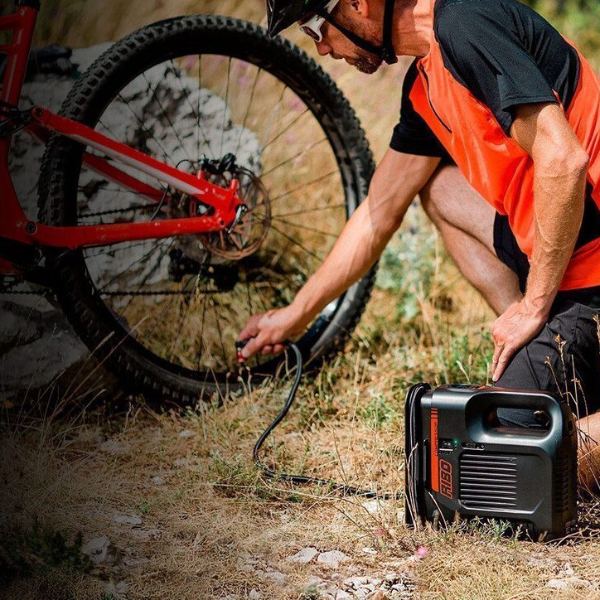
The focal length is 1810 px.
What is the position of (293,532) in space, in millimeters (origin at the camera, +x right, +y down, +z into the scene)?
(-17, 643, 5008)

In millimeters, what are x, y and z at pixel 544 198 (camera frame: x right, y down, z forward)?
(615, -256, 4566)

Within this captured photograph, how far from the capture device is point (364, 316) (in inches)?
301

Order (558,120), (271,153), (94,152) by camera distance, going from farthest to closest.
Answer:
(271,153)
(94,152)
(558,120)

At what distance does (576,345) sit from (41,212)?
6.11 ft

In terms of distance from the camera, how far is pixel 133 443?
598cm

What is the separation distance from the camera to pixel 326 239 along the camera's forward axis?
27.0 ft

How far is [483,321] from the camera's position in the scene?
24.8 ft

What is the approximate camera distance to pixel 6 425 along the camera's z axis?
19.6ft

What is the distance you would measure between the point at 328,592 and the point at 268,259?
326 cm

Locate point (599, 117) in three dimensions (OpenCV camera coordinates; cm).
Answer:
(80, -49, 481)

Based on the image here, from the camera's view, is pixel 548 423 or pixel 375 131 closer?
pixel 548 423

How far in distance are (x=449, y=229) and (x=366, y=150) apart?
0.87m

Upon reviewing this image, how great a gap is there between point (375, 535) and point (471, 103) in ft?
3.92

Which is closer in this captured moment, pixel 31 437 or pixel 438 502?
pixel 438 502

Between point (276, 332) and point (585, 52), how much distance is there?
22.2 ft

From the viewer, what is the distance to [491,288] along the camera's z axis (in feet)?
19.6

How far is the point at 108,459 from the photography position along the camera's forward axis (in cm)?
574

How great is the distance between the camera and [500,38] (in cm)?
445

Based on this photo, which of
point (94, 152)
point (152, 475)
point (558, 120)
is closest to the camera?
point (558, 120)

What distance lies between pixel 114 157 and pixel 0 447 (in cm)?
101

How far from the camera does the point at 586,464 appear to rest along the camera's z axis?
16.7 ft

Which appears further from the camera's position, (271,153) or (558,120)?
(271,153)
